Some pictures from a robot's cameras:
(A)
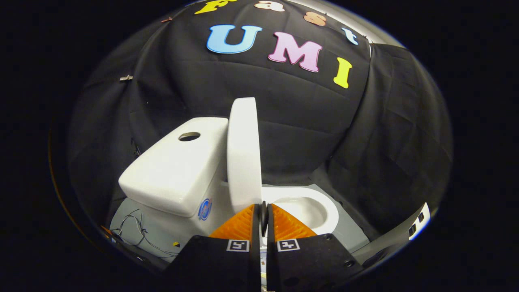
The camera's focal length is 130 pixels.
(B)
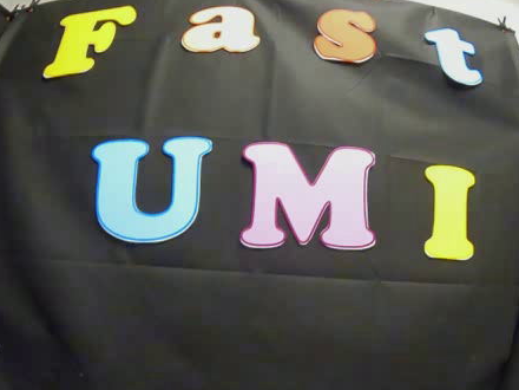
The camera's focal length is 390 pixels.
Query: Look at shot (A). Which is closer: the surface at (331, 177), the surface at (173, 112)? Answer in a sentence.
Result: The nearer one is the surface at (173, 112).
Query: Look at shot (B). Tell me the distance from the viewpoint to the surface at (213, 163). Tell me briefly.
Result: Roughly 1008 millimeters.
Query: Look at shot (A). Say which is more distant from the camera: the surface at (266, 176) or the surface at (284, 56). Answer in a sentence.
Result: The surface at (266, 176) is more distant.
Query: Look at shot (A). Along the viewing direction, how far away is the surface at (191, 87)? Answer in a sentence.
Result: The surface at (191, 87) sits about 580 millimeters away.
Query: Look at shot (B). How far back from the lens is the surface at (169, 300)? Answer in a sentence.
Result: The camera is 900 millimeters from the surface at (169, 300).
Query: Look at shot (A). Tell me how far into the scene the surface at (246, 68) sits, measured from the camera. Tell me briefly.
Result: Maybe 593 millimeters.
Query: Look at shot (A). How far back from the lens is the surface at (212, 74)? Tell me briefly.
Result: 573 millimeters, roughly.
